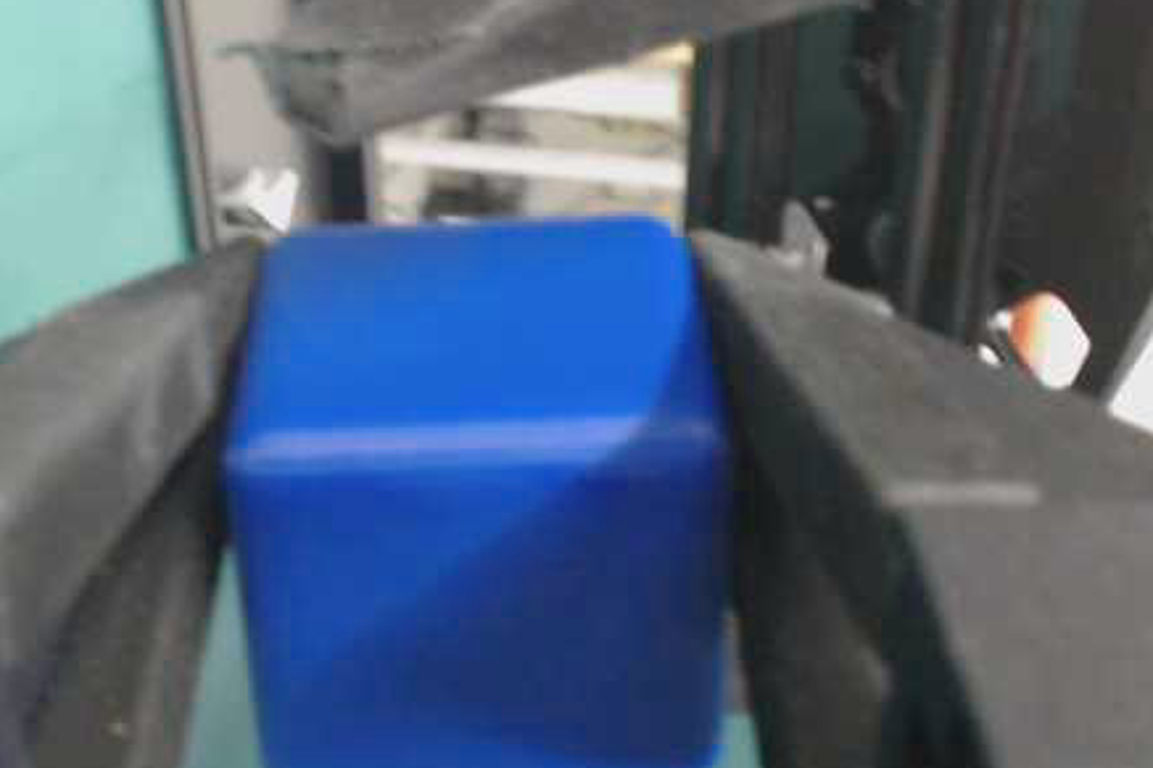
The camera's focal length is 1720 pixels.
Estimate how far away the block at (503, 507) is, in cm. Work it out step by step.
True span: about 3.7 cm
Edges: (231, 514), (724, 502)
Apparent span = sqrt((724 - 231)^2 + (514 - 502)^2) = 493 px
Depth = focal length * true span / apparent span = 1720 * 3.7 / 493 = 12.9 cm
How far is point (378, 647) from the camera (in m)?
0.132
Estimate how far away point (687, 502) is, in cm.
12.8
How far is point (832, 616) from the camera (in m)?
0.110
